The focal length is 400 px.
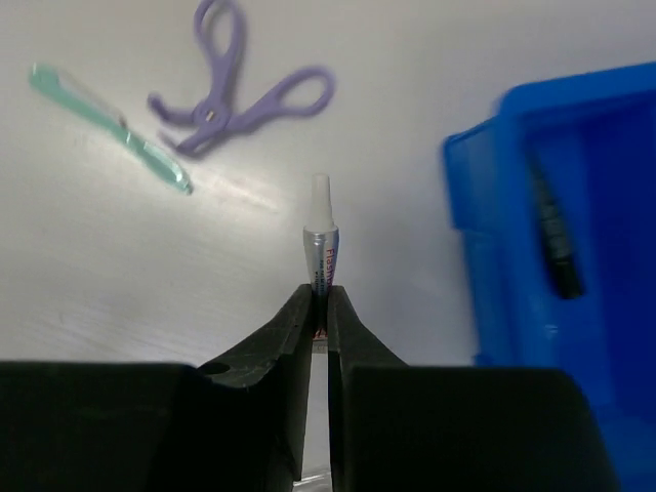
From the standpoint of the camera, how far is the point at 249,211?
0.732ft

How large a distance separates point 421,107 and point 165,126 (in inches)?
5.53

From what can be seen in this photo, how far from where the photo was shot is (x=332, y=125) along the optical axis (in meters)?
0.222

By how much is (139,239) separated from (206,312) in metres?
0.054

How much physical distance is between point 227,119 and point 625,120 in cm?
21.5

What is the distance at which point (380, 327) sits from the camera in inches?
9.26

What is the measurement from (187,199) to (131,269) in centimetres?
5.0

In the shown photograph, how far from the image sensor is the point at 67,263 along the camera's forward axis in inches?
8.62

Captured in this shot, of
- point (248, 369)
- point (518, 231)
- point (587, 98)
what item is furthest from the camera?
point (518, 231)

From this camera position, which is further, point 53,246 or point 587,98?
point 53,246

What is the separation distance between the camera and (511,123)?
0.164m

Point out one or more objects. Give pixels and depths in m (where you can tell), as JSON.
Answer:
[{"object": "blue bin", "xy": [482, 236], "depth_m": 0.201}, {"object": "mint-green stick", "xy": [114, 127], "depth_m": 0.214}, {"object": "slim black tube", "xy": [554, 241], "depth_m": 0.226}, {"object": "small silver tube", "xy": [320, 249]}]

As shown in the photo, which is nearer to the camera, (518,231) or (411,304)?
(518,231)

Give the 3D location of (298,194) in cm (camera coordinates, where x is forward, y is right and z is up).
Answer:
(22.4, -2.1, 2.7)

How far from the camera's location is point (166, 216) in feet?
0.723

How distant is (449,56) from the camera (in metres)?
0.222

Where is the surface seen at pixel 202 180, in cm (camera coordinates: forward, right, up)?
(22.0, -7.4, 3.4)

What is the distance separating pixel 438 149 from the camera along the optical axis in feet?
0.744
